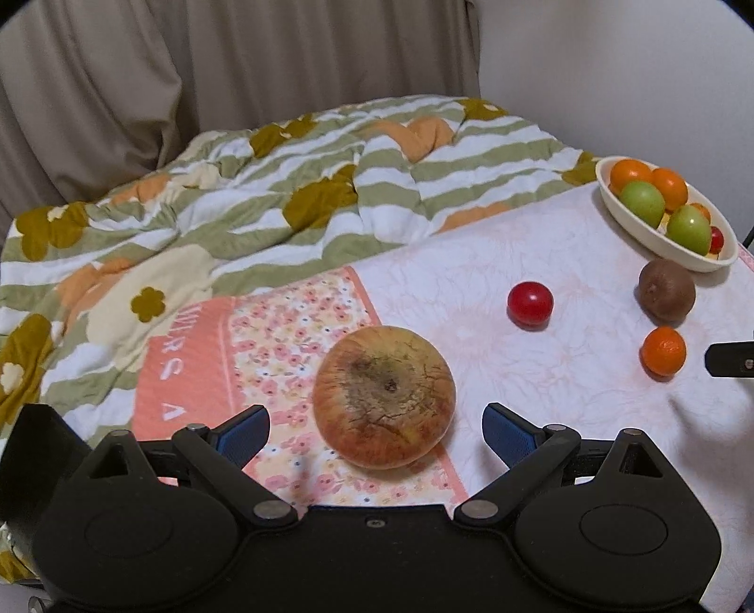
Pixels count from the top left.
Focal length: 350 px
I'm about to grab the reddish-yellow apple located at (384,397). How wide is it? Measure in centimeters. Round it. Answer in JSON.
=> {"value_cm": 7}
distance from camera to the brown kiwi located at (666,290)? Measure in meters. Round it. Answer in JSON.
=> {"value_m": 0.20}
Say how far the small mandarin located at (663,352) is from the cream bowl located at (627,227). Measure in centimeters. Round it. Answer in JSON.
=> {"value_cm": 15}
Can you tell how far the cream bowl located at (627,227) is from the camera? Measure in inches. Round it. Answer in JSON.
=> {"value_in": 11}
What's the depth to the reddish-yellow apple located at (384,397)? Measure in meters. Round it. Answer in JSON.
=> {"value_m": 0.15}
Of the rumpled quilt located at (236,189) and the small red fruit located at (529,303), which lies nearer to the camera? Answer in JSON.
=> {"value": "small red fruit"}
